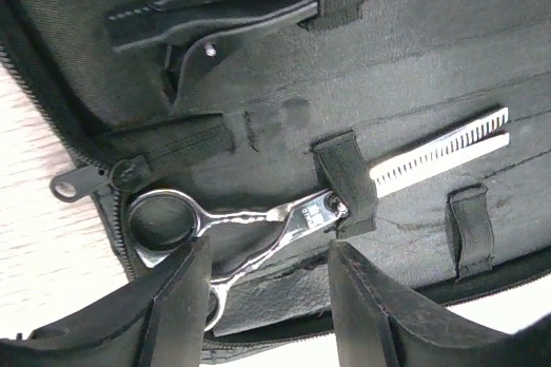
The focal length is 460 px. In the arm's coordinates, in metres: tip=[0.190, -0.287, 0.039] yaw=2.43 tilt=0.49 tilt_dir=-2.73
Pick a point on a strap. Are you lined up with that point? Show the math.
Strap: pixel (339, 158)
Going straight down, the gripper lands at: (257, 227)
Gap right in the image: about 0.029 m
Gap up in the image: about 0.024 m
Image right, in the arm's axes = (cos(yaw), sin(yaw)) = (cos(2.43), sin(2.43)) = (-0.757, 0.653)
Image up, in the arm's axes = (-sin(yaw), cos(yaw)) = (-0.653, -0.757)
Move = gap right * image right + gap up * image up = 0.029 * (-0.757, 0.653) + 0.024 * (-0.653, -0.757) = (-0.038, 0.001) m
New position = tip + move = (0.190, -0.287) + (-0.038, 0.001) = (0.152, -0.286) m
Length of the move = sqrt((-0.038)^2 + 0.001^2) = 0.038 m
Lined up (within 0.02 m)? 0.038 >= 0.02, so no
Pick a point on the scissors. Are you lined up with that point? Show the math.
Scissors: pixel (311, 213)
Going straight down, the gripper lands at: (257, 227)
Gap right in the image: about 0.020 m
Gap up in the image: about 0.005 m
Image right, in the arm's axes = (cos(yaw), sin(yaw)) = (cos(2.43), sin(2.43)) = (-0.757, 0.653)
Image up, in the arm's axes = (-sin(yaw), cos(yaw)) = (-0.653, -0.757)
Move = gap right * image right + gap up * image up = 0.020 * (-0.757, 0.653) + 0.005 * (-0.653, -0.757) = (-0.018, 0.009) m
New position = tip + move = (0.190, -0.287) + (-0.018, 0.009) = (0.172, -0.278) m
Length of the move = sqrt((-0.018)^2 + 0.009^2) = 0.02012 m
Lined up (within 0.02 m)? 0.02012 >= 0.02, so no
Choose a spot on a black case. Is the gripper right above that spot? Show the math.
Black case: pixel (507, 23)
Going straight down, the gripper lands at: (257, 227)
Gap right in the image: about 0.085 m
Gap up in the image: about 0.068 m
Image right, in the arm's axes = (cos(yaw), sin(yaw)) = (cos(2.43), sin(2.43)) = (-0.757, 0.653)
Image up, in the arm's axes = (-sin(yaw), cos(yaw)) = (-0.653, -0.757)
Move = gap right * image right + gap up * image up = 0.085 * (-0.757, 0.653) + 0.068 * (-0.653, -0.757) = (-0.109, 0.004) m
New position = tip + move = (0.190, -0.287) + (-0.109, 0.004) = (0.081, -0.283) m
Length of the move = sqrt((-0.109)^2 + 0.004^2) = 0.109 m
Lined up (within 0.02 m)? 0.109 >= 0.02, so no
